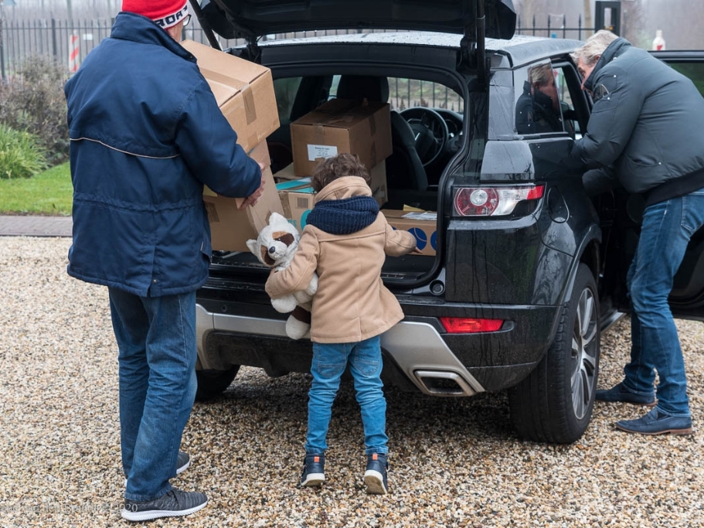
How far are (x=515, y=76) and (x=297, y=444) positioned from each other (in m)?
1.86

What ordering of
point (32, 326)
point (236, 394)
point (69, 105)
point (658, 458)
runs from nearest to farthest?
point (69, 105), point (658, 458), point (236, 394), point (32, 326)

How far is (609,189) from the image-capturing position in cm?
392

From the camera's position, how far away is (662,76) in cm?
370

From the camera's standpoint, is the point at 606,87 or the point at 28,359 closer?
the point at 606,87

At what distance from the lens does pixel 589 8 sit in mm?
12610

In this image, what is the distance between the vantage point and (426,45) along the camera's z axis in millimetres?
3680

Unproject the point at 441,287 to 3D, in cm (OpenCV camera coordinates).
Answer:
(34, 9, 322)

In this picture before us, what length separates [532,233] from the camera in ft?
10.5

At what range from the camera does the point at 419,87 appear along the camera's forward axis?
28.0 ft

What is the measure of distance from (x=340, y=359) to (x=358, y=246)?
460 millimetres

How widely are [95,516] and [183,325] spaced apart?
823 mm

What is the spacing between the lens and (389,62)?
3.67m

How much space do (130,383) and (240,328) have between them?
48 cm

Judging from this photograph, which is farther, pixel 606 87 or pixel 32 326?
pixel 32 326

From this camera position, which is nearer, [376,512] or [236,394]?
[376,512]

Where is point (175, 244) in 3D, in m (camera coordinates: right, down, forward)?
(-0.61, -0.07, 2.94)

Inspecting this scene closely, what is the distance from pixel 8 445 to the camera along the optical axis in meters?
3.89

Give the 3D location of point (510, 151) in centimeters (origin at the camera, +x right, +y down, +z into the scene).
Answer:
(60, -43, 322)

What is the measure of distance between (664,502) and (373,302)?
4.51ft

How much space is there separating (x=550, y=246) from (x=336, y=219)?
2.74 ft

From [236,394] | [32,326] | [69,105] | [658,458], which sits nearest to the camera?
[69,105]

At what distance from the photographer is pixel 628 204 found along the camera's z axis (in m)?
4.19
